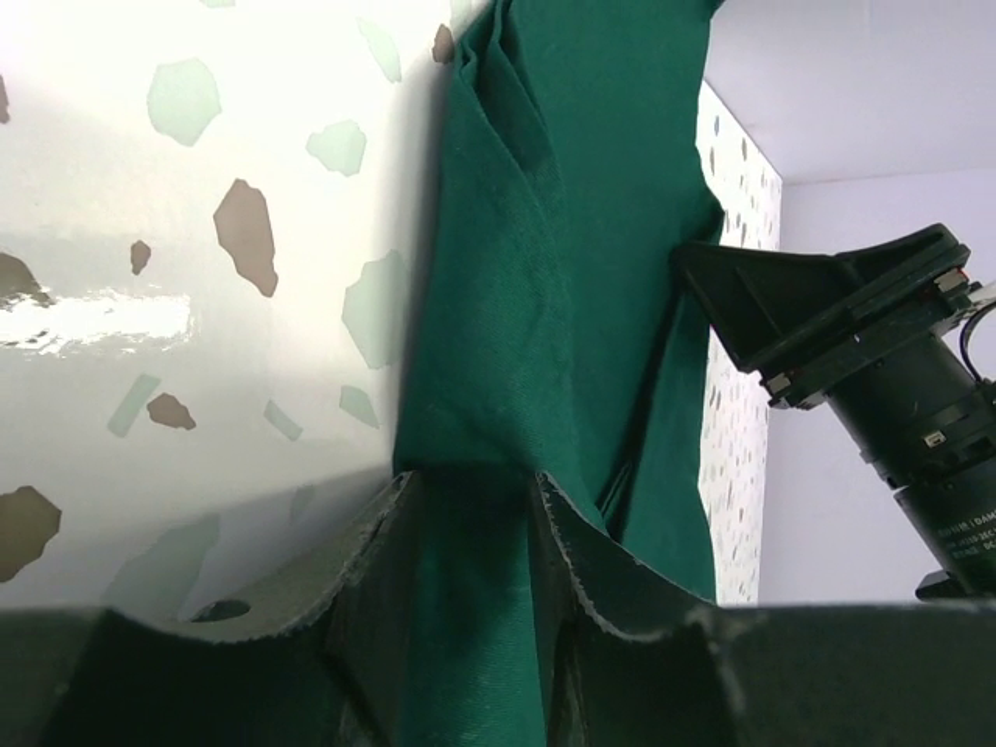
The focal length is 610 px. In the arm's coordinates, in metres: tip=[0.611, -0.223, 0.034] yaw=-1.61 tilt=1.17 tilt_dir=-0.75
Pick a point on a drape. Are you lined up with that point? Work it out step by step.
Drape: pixel (561, 234)
Spot straight below the gripper: (447, 474)
Gap right in the picture: about 0.047 m
Gap up in the picture: about 0.066 m
Picture right, in the arm's axes = (cos(yaw), sin(yaw)) = (cos(-1.61), sin(-1.61)) = (-0.039, -0.999)
Picture up, in the arm's axes = (-sin(yaw), cos(yaw)) = (0.999, -0.039)
Move = gap right * picture right + gap up * picture up = 0.047 * (-0.039, -0.999) + 0.066 * (0.999, -0.039) = (0.064, -0.050) m
Target = tip + move = (0.611, -0.223) + (0.064, -0.050) = (0.675, -0.273) m
Distance to move = sqrt(0.064^2 + (-0.050)^2) = 0.081 m
Lined up (within 0.02 m)? 0.081 >= 0.02, so no
